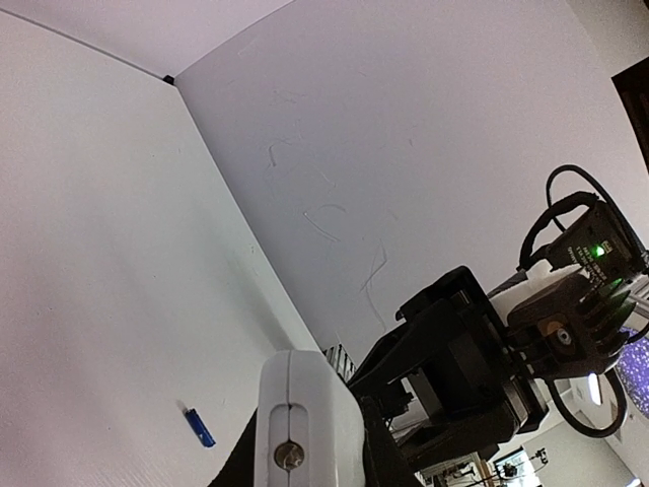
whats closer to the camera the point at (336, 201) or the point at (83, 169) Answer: the point at (83, 169)
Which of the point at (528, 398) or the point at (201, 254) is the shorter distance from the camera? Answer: the point at (528, 398)
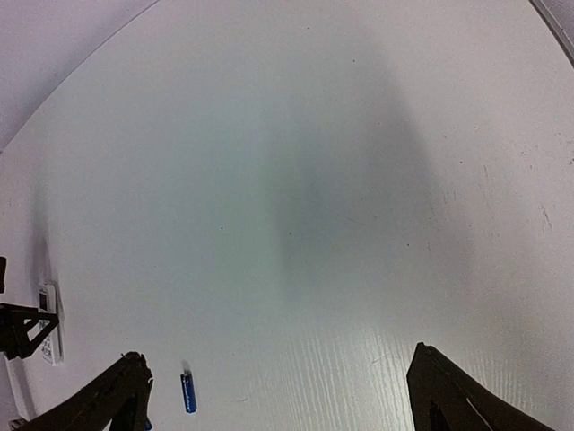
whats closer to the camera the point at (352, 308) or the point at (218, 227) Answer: the point at (352, 308)
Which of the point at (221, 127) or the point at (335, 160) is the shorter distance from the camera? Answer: the point at (335, 160)
